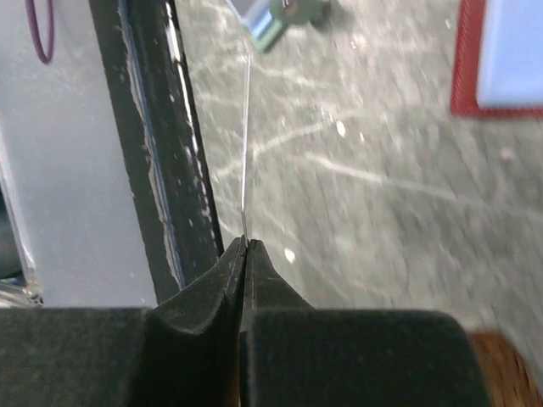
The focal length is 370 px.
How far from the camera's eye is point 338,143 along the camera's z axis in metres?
0.248

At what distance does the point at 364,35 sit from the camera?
0.223 meters

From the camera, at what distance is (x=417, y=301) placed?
236mm

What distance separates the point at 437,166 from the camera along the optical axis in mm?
213

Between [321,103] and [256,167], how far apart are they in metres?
0.076

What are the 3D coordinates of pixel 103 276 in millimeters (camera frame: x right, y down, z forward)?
(-227, 99, 490)

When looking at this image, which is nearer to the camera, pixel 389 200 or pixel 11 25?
pixel 389 200

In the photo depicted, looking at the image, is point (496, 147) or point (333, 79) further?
point (333, 79)

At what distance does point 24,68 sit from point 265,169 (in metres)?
0.452

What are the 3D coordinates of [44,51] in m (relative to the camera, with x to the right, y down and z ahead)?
(-0.296, -0.198, 0.466)

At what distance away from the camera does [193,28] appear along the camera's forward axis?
12.06 inches

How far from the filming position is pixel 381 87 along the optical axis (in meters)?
0.223

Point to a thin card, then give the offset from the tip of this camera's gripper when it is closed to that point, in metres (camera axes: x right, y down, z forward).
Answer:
(244, 143), offset (-0.012, -0.066, 0.148)

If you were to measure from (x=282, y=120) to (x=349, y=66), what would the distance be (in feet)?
0.202

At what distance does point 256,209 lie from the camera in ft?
0.996

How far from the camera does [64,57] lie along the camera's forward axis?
0.438 m

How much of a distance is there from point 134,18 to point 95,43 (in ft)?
0.248
